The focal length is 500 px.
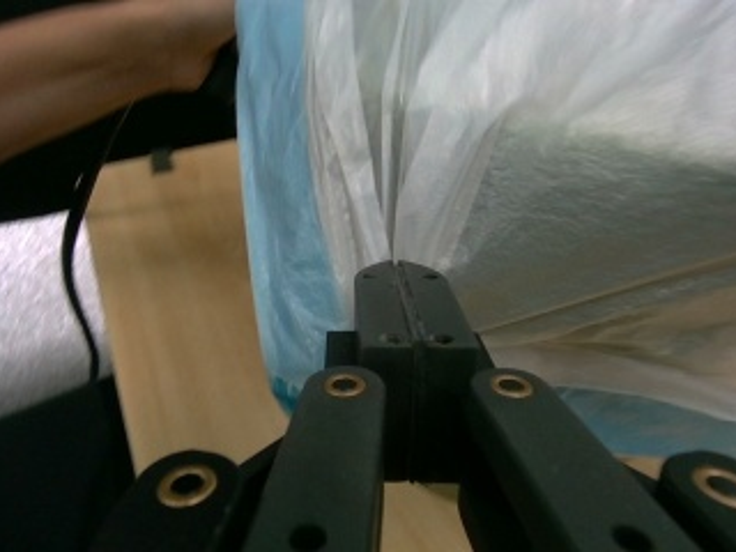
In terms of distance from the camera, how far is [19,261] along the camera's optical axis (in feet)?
4.125

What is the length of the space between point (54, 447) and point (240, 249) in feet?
0.590

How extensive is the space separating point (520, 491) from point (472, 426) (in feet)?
0.049

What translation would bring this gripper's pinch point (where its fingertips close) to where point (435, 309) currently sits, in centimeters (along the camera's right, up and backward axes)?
(0.7, 0.0, 2.1)

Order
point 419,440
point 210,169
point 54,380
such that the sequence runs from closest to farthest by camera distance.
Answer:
point 419,440 → point 210,169 → point 54,380

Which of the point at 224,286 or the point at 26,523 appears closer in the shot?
the point at 26,523

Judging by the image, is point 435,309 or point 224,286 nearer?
point 435,309

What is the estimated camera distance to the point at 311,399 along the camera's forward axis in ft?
0.222

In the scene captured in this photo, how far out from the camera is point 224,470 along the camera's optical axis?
0.186 feet

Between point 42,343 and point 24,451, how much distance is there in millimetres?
912

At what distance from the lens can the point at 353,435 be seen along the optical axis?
0.060m

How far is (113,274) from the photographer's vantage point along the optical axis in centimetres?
35.8

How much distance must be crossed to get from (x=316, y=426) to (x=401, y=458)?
26mm

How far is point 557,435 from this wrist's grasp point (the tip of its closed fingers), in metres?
0.056

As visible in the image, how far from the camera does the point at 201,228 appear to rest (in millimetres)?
404

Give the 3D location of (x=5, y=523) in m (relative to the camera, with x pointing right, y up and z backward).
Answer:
(-0.202, -0.138, -0.272)

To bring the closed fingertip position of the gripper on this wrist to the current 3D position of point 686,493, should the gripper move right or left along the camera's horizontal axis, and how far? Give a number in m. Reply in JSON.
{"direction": "right", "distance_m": 0.029}

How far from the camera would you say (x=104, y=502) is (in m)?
0.285

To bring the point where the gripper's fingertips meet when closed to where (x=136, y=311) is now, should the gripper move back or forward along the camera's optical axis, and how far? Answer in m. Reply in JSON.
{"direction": "forward", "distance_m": 0.218}

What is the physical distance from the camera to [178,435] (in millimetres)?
262

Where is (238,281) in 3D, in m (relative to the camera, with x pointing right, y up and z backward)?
(-0.093, -0.004, -0.357)

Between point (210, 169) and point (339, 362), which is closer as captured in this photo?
point (339, 362)

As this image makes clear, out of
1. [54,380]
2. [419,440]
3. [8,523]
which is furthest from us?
[54,380]

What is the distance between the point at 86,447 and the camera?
308mm

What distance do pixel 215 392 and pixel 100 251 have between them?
173 millimetres

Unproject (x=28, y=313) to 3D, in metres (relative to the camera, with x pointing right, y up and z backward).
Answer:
(-0.784, -0.088, -1.126)
